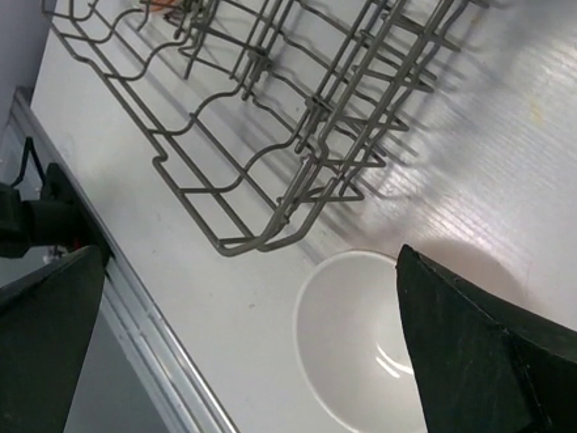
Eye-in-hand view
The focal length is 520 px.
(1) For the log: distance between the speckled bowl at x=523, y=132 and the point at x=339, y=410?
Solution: Speckled bowl not found.
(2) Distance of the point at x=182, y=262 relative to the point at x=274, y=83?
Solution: About 215 mm.
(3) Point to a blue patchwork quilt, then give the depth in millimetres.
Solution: Can't see any blue patchwork quilt.
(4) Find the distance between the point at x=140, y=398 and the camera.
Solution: About 602 mm.
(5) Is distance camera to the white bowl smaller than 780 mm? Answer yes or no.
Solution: Yes.
